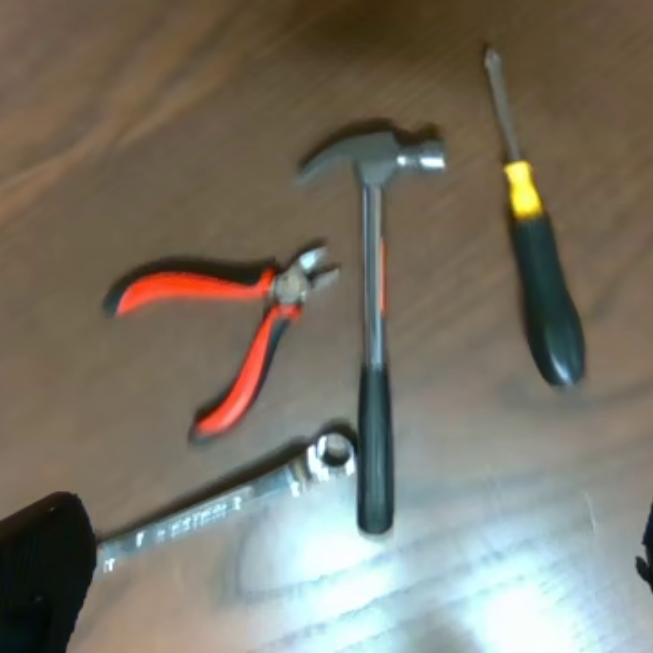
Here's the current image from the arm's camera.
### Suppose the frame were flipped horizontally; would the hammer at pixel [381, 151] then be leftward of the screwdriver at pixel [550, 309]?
No.

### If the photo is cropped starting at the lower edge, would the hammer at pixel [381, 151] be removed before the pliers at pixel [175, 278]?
No.

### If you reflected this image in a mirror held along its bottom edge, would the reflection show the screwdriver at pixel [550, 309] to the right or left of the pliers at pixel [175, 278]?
Right.

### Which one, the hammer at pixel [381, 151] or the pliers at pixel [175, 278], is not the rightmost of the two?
The pliers.

